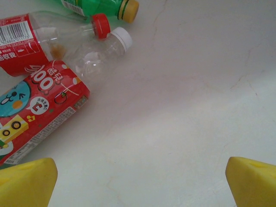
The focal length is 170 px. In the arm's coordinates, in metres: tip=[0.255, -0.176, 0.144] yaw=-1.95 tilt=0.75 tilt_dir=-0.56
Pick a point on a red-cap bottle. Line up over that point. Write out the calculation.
Red-cap bottle: pixel (30, 39)
Going straight down, the gripper lands at: (125, 158)
Error right in the picture ≈ -0.104 m
Error up in the picture ≈ 0.121 m
Picture right, in the arm's axes = (cos(yaw), sin(yaw)) = (cos(-1.95), sin(-1.95)) = (-0.370, -0.929)
Picture up, in the arm's axes = (-sin(yaw), cos(yaw)) = (0.929, -0.370)
Move = error right * picture right + error up * picture up = -0.104 * (-0.370, -0.929) + 0.121 * (0.929, -0.370) = (0.151, 0.052) m
Goal = tip + move = (0.255, -0.176) + (0.151, 0.052) = (0.406, -0.124) m
Length of the move = sqrt(0.151^2 + 0.052^2) = 0.160 m
Lined up before the move (within 0.02 m)? 0.160 >= 0.02, so no
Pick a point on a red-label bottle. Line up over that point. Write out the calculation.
Red-label bottle: pixel (41, 110)
Going straight down, the gripper lands at: (125, 158)
Error right in the picture ≈ -0.084 m
Error up in the picture ≈ 0.047 m
Picture right, in the arm's axes = (cos(yaw), sin(yaw)) = (cos(-1.95), sin(-1.95)) = (-0.370, -0.929)
Picture up, in the arm's axes = (-sin(yaw), cos(yaw)) = (0.929, -0.370)
Move = error right * picture right + error up * picture up = -0.084 * (-0.370, -0.929) + 0.047 * (0.929, -0.370) = (0.075, 0.061) m
Goal = tip + move = (0.255, -0.176) + (0.075, 0.061) = (0.330, -0.115) m
Length of the move = sqrt(0.075^2 + 0.061^2) = 0.097 m
Lined up before the move (within 0.02 m)? 0.097 >= 0.02, so no
